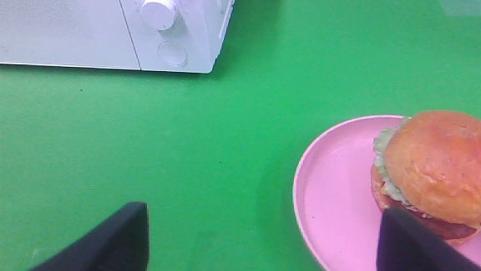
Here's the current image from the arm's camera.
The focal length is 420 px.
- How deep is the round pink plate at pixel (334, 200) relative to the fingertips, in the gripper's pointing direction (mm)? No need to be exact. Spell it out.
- two hundred fifty-three millimetres
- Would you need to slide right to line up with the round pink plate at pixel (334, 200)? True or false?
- true
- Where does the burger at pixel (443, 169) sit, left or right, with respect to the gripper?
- right
